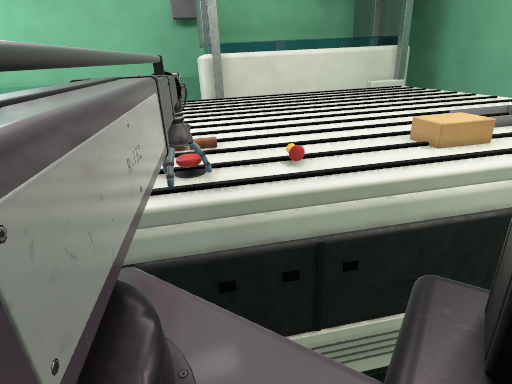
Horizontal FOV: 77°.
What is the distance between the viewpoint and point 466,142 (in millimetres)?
1143

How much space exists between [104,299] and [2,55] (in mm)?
125

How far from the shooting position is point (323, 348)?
3.316 ft

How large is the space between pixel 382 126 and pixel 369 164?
62.6 cm

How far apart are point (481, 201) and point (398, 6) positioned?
335.7 cm

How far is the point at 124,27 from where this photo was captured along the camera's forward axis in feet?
13.462

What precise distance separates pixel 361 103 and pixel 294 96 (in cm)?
75.3

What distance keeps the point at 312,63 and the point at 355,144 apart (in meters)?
2.430

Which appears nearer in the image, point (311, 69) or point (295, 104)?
point (295, 104)

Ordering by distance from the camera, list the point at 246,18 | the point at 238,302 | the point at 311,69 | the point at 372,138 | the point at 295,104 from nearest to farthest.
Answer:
the point at 238,302 → the point at 372,138 → the point at 295,104 → the point at 311,69 → the point at 246,18

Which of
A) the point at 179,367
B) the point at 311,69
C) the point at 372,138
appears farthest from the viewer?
the point at 311,69

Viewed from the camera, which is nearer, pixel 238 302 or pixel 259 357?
pixel 259 357

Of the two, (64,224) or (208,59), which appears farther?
(208,59)

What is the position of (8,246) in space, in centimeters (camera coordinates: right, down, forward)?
(-6.4, 1.4, 8.3)

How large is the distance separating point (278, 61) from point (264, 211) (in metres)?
2.818

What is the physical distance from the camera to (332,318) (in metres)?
0.992

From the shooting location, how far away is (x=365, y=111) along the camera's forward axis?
6.067 feet

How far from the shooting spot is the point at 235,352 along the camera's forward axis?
0.664 feet

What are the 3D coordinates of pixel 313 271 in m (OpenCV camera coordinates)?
(0.163, 0.226, 0.909)

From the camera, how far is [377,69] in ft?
11.567

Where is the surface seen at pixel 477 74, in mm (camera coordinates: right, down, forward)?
(2220, -1177, 3210)

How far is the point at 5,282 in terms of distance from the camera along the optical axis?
0.080m

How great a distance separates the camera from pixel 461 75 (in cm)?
339.9
